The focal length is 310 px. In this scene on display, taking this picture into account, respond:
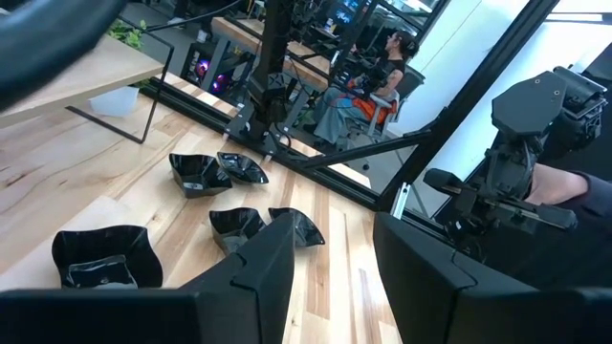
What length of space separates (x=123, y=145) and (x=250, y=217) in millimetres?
251

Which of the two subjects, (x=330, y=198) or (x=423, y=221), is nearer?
(x=330, y=198)

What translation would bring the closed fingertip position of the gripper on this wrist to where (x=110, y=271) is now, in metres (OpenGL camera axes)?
(-0.220, -0.084, -0.217)

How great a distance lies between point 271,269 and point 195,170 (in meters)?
0.496

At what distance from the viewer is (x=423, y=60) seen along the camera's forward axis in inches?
140.62

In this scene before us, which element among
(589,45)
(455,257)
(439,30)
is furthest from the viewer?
(439,30)

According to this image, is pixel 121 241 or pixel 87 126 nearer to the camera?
pixel 121 241

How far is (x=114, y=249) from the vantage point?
340 millimetres

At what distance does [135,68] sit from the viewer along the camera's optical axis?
1.378ft

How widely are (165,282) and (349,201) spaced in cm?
48.0

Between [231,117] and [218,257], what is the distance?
1.431 ft

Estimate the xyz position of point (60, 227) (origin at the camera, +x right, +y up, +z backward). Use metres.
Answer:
(-0.282, -0.060, -0.350)

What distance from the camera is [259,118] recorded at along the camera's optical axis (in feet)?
2.275

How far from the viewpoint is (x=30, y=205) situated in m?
0.353

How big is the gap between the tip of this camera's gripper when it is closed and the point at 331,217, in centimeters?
55.0

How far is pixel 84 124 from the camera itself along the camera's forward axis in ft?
1.672

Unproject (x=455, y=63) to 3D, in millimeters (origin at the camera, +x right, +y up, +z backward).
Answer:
(1698, 1286, -3540)

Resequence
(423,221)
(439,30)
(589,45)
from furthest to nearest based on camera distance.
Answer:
(439,30) > (589,45) > (423,221)

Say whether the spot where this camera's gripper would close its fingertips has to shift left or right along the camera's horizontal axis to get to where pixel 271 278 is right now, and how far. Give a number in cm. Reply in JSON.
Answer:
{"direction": "left", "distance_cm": 1.8}

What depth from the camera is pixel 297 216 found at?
1.746 feet

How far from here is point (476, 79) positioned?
0.618m

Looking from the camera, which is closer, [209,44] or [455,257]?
[455,257]

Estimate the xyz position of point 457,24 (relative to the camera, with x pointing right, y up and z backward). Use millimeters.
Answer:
(1666, 1682, -3421)

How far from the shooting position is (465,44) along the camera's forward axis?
347.2 cm

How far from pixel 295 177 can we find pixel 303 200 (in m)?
0.082

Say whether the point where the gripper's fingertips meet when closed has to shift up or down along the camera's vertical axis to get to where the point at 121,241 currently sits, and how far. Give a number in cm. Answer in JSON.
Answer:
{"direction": "down", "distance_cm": 5.5}

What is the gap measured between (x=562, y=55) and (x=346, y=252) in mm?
3562
